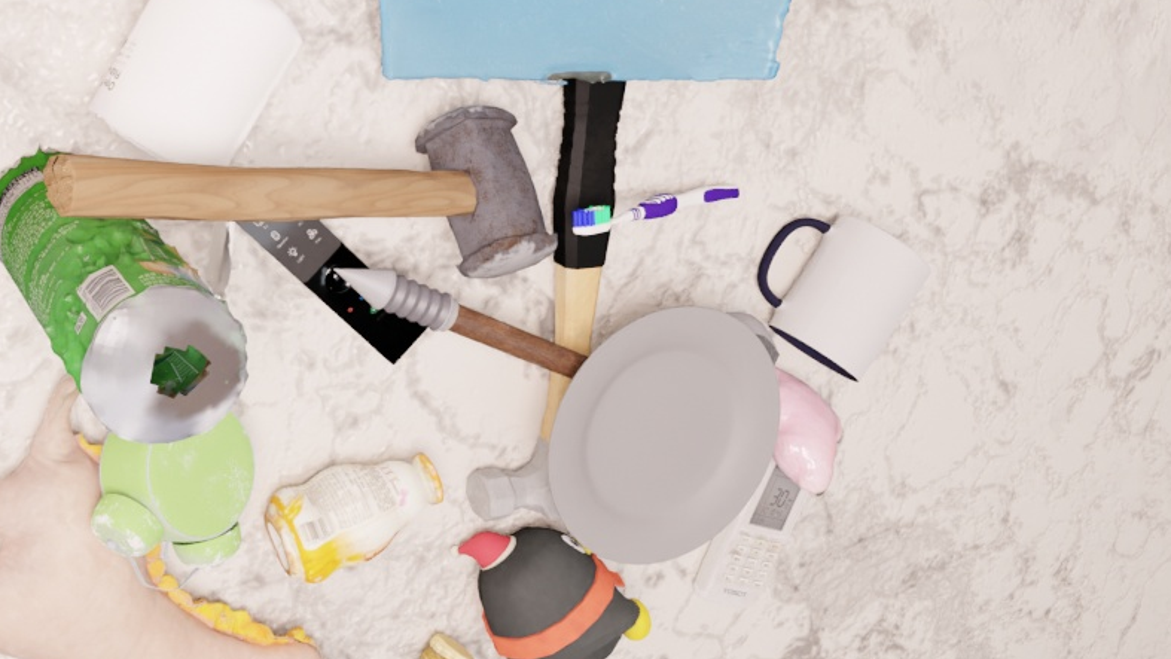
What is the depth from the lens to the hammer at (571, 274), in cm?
90.0
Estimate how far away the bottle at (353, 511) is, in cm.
85.6
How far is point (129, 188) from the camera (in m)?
0.678
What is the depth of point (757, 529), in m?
1.058
